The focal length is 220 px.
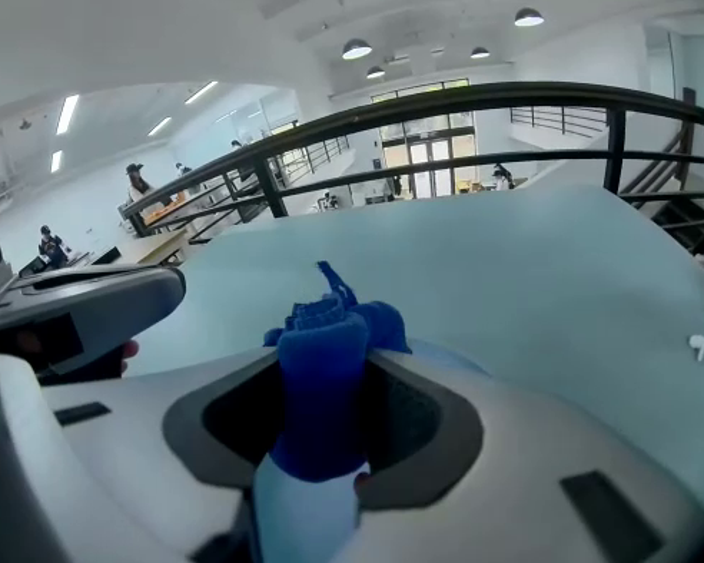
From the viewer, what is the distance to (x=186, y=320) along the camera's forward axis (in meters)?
0.334

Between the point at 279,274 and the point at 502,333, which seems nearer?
the point at 502,333

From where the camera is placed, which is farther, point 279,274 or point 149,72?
point 149,72

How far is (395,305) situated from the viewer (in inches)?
11.44

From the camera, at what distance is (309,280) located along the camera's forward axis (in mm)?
369

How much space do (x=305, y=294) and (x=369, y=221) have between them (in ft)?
0.833

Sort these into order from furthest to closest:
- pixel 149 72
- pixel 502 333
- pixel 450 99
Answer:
1. pixel 149 72
2. pixel 450 99
3. pixel 502 333

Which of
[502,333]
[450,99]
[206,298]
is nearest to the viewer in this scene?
[502,333]

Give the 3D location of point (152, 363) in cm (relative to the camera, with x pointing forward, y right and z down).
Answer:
(26.1, -31.4, 15.3)

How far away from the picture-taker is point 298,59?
3288 mm

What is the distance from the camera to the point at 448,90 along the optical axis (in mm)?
473

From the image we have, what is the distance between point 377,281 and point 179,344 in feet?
1.115

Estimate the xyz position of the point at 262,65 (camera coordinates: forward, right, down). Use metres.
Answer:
(2.448, -1.553, -3.930)

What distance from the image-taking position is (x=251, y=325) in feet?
1.005

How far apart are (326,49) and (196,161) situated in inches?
186.83

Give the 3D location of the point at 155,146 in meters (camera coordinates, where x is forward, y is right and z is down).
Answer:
(3.473, -5.203, -3.357)

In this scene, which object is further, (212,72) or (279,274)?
(212,72)

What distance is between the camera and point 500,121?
179.40 inches

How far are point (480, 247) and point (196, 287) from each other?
58.1cm

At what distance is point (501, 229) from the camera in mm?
359

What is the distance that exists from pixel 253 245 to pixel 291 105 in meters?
5.343

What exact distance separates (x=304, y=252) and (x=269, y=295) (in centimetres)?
13.2

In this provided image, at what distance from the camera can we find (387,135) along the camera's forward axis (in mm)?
5840
